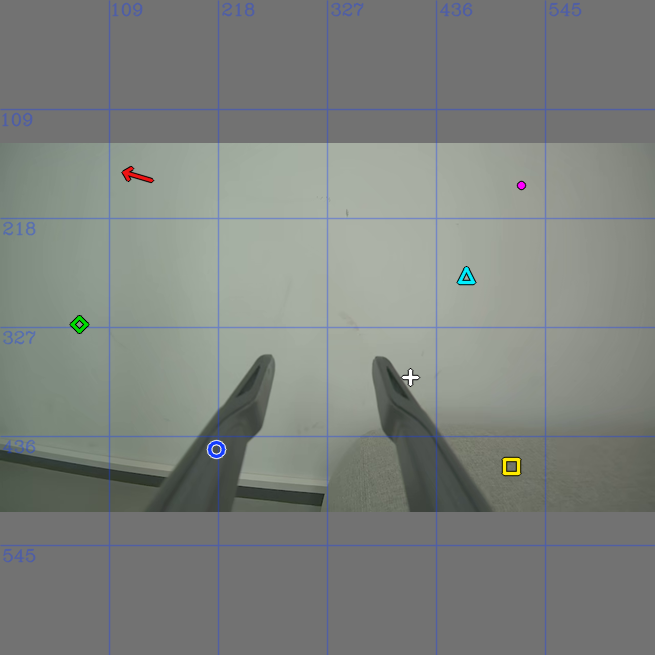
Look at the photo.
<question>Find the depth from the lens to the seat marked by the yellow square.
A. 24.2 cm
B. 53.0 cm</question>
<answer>A</answer>
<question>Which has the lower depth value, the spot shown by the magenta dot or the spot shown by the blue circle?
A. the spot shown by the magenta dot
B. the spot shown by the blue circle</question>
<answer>B</answer>
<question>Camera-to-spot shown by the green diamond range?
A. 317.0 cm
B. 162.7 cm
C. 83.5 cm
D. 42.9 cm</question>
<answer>D</answer>
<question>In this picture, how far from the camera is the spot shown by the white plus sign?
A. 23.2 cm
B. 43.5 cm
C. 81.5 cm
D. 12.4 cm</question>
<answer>B</answer>
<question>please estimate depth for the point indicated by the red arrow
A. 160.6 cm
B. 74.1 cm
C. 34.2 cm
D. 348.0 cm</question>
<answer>C</answer>
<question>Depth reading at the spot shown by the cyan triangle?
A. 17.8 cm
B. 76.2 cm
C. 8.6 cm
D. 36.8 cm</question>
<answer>D</answer>
